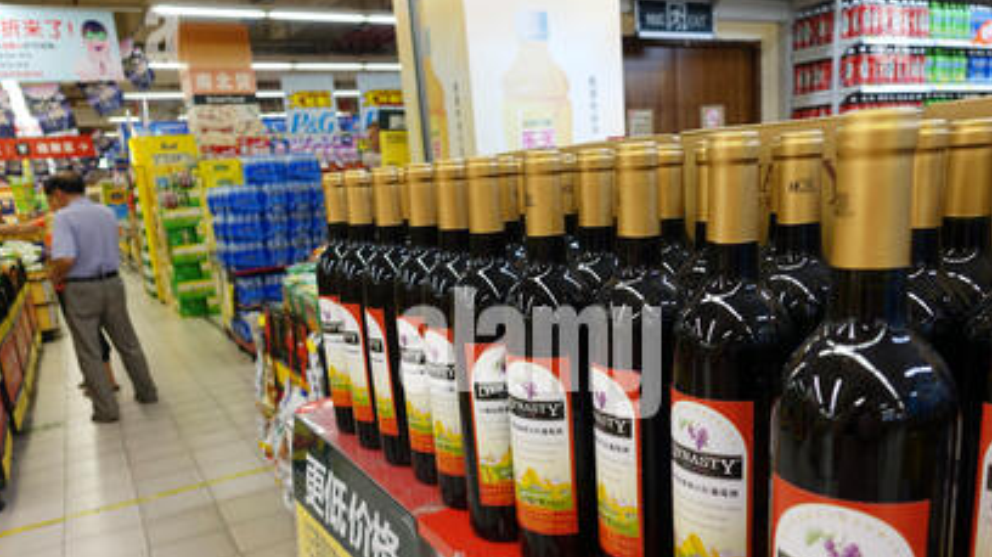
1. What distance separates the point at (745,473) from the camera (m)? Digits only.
0.46
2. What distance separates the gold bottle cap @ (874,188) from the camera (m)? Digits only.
0.37
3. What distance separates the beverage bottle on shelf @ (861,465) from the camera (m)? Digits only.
0.39
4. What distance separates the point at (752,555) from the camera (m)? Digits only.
0.47
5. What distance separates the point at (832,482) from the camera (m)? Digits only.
0.40
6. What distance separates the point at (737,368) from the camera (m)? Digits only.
0.45
